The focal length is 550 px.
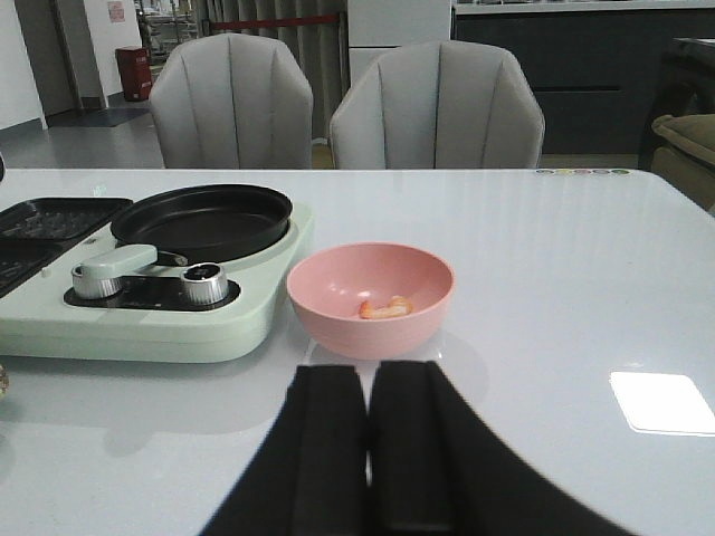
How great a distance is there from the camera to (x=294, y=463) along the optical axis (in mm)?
79

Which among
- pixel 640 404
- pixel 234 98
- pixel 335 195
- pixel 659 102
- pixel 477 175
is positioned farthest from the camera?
pixel 659 102

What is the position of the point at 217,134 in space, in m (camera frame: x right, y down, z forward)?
(-0.437, -0.384, 1.757)

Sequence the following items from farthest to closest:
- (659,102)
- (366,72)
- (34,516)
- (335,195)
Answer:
(659,102) → (366,72) → (335,195) → (34,516)

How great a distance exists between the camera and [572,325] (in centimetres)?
46.9

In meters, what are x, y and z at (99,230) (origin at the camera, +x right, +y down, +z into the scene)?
(-0.248, -0.024, 0.539)

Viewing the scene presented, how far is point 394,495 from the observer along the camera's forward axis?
0.077 meters

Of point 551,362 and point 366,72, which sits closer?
point 551,362

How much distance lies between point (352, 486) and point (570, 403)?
346mm

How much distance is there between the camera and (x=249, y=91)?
1736 millimetres

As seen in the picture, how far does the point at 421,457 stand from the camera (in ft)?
0.276

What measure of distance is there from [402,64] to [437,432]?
130.7 centimetres

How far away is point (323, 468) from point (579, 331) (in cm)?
42.8

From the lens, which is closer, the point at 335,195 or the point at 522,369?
the point at 522,369

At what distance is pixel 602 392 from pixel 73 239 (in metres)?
0.469

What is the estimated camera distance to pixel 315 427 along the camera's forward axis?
89 mm

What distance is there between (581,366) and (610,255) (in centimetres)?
21.7

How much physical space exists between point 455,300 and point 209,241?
235mm

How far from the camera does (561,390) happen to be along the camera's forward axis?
0.393m

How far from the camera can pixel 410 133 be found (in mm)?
1321

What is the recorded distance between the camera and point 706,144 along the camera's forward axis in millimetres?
1342

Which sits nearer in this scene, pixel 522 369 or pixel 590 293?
pixel 522 369

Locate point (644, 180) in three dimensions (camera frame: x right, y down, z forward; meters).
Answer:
(0.425, -0.110, 0.814)
